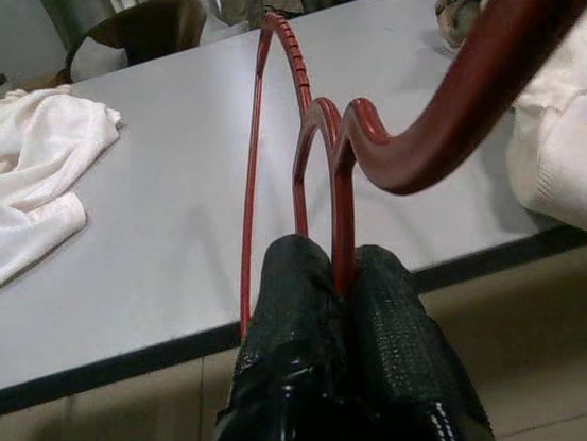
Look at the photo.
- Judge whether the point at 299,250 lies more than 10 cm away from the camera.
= No.
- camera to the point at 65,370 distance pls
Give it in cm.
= 19.8
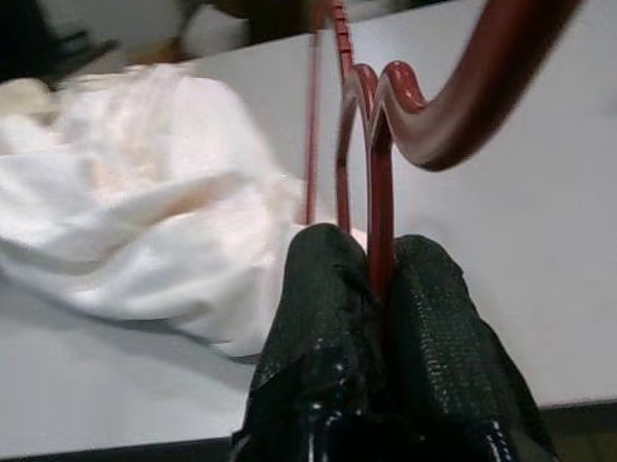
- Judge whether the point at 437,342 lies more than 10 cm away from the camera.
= No.
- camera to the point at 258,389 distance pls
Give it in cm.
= 6.4
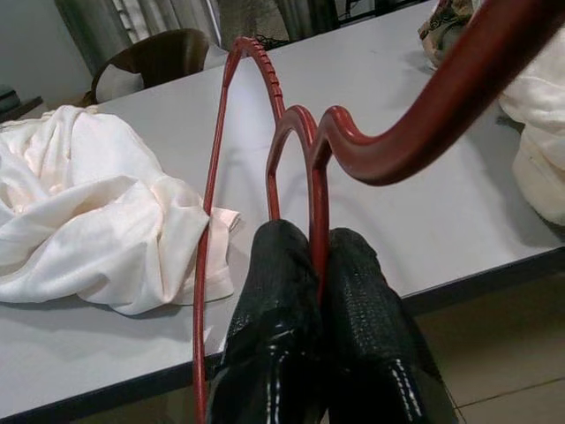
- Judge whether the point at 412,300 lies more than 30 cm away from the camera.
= No.
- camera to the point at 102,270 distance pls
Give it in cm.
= 18.1
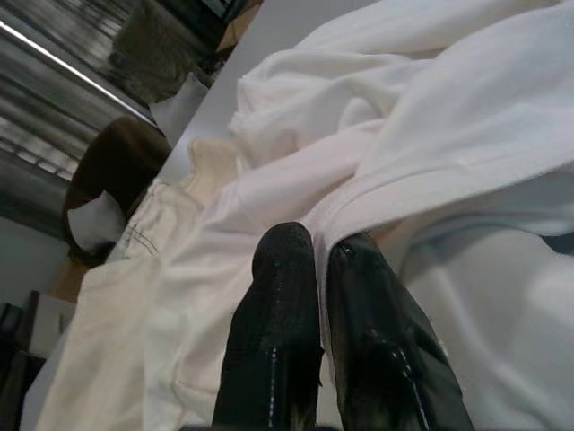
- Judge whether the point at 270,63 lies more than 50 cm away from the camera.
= No.
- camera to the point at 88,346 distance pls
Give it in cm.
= 29.3
